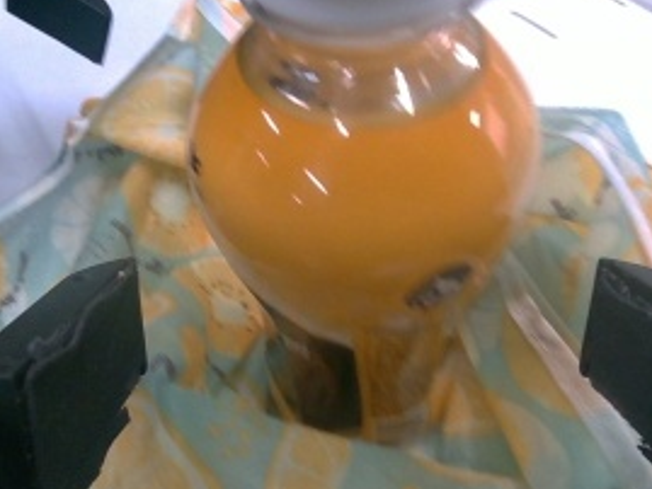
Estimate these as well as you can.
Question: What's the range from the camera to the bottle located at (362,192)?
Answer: 7.2cm

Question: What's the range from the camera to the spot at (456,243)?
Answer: 7.7cm

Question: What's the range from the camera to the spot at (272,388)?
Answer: 16.9cm

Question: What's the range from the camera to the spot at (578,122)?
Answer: 15.9cm

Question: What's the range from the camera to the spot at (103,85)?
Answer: 30.0cm

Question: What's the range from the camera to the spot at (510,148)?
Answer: 7.8cm

